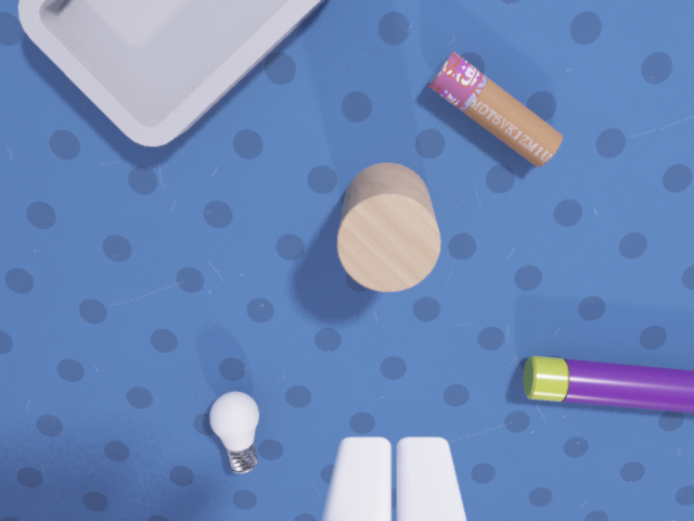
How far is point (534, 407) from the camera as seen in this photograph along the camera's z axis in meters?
0.286

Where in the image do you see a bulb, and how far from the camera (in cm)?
(236, 429), 27.2 cm

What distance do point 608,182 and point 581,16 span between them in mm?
62

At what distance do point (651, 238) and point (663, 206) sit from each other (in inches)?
0.52

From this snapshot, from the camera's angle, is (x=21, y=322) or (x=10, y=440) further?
(x=10, y=440)

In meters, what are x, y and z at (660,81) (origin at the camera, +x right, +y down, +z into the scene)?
(0.113, -0.065, 0.236)

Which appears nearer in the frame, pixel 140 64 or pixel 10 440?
pixel 140 64

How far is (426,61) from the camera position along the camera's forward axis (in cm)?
23.8

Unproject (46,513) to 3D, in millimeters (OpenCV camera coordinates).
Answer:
(-137, 116, 316)

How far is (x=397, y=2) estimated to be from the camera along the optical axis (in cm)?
23.2

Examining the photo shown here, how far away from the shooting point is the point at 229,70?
0.741 ft

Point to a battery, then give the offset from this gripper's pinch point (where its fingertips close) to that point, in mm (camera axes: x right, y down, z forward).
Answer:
(496, 110), offset (44, -86, 118)

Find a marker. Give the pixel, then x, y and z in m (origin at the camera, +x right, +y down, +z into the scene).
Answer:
[675, 390], at (0.131, 0.052, 0.261)

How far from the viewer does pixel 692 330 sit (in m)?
0.270

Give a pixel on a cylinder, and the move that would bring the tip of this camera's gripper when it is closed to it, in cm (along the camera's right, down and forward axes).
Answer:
(387, 229), offset (0.5, -4.4, 10.1)

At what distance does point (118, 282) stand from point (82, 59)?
0.087 meters

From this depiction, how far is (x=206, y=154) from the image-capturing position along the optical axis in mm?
254

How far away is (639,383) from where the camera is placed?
262 mm

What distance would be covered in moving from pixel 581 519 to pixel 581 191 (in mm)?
157

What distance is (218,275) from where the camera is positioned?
270 mm

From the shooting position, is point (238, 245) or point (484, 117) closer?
point (484, 117)
